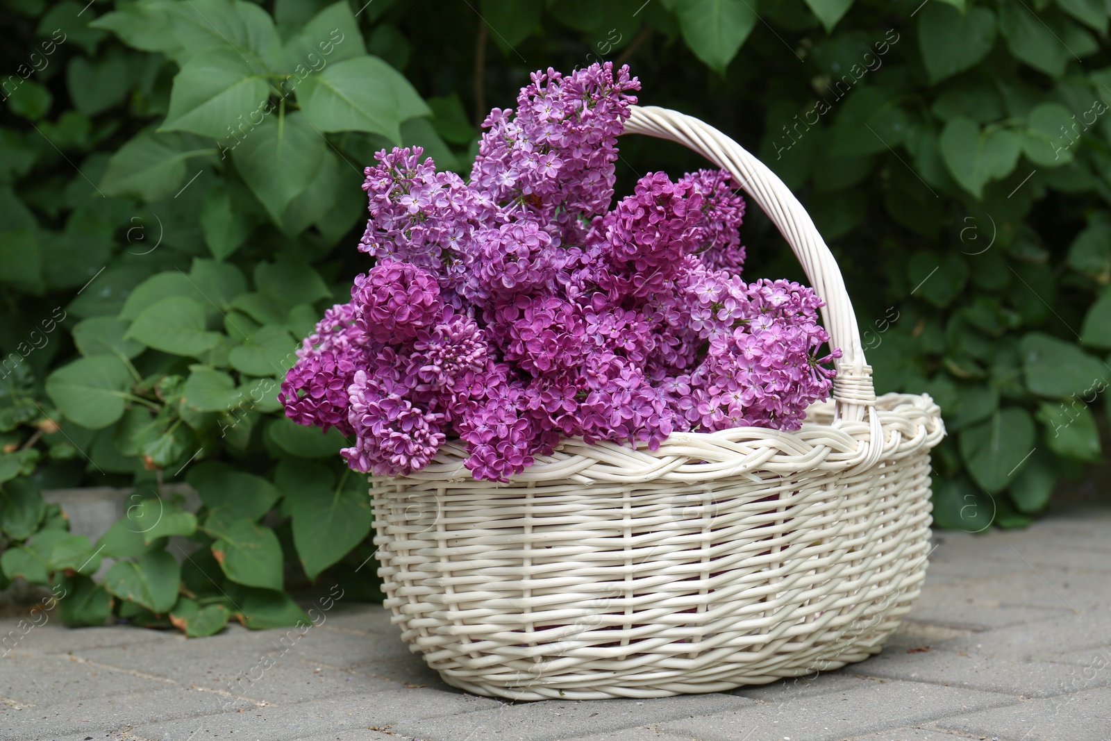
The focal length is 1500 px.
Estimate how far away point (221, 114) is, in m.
1.304
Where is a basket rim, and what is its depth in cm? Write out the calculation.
Pixel: (716, 451)
Edge pixels: (373, 483), (942, 429)
Size in pixels = sqrt((942 - 373)**2 + (483 - 429)**2) = 572 px
Actual size ~ 38.6 cm
Depth = focal length * actual size / size in pixels = 1500 * 38.6 / 572 = 101.2 cm
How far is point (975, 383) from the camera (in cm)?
178.7
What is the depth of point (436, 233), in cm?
105.6
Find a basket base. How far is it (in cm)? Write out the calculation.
Pixel: (677, 679)
Edge pixels: (447, 683), (880, 649)
Size in pixels = sqrt((880 - 447)**2 + (683 - 649)**2) = 434 px
Actual size ~ 30.9 cm
Depth = focal length * actual size / size in pixels = 1500 * 30.9 / 434 = 106.8 cm
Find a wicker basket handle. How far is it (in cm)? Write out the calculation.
Pixel: (794, 235)
Edge pixels: (651, 105), (875, 446)
Size in pixels = sqrt((875 - 651)**2 + (446 - 105)**2) = 408 px
Actual size ~ 29.9 cm
Depth = focal length * actual size / size in pixels = 1500 * 29.9 / 408 = 109.9 cm
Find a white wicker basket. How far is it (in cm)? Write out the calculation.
Pixel: (673, 530)
Edge pixels: (407, 641), (940, 419)
Size in pixels = sqrt((940 - 407)**2 + (641 - 419)**2) = 577 px
Actual size ~ 40.0 cm
Depth = focal length * actual size / size in pixels = 1500 * 40.0 / 577 = 104.0 cm
